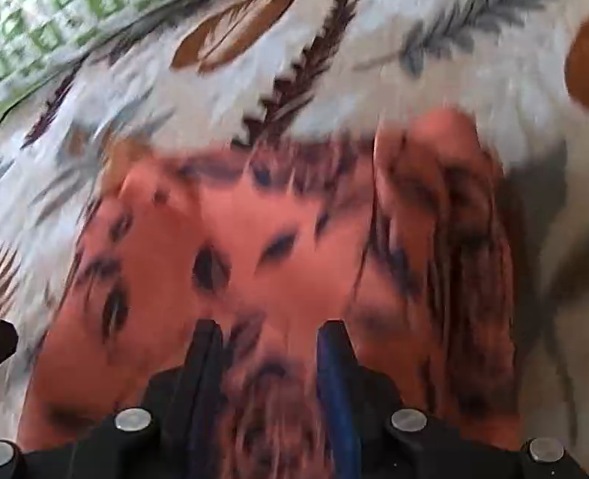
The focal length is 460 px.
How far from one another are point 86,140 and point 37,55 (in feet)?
0.59

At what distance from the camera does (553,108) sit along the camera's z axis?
0.701ft

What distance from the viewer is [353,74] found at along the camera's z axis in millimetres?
295

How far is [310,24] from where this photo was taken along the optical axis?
1.144 ft

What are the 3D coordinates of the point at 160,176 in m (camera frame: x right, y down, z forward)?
(-0.068, -0.032, 0.226)

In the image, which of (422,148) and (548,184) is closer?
(422,148)

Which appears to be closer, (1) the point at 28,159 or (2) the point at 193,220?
(2) the point at 193,220

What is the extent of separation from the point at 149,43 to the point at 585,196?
445mm

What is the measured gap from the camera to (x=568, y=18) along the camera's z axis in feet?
0.76

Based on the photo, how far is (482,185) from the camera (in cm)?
16.8

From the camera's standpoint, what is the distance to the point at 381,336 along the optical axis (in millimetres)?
137

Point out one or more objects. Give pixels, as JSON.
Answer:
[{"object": "orange garment", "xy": [256, 223]}]

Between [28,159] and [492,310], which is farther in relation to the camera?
[28,159]

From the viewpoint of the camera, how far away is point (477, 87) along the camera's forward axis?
24.2 cm

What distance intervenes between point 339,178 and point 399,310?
0.202 feet

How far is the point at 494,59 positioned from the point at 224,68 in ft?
0.74

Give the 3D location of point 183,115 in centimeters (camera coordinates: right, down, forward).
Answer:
(-9.1, -10.1, 36.2)

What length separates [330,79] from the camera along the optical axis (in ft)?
0.99
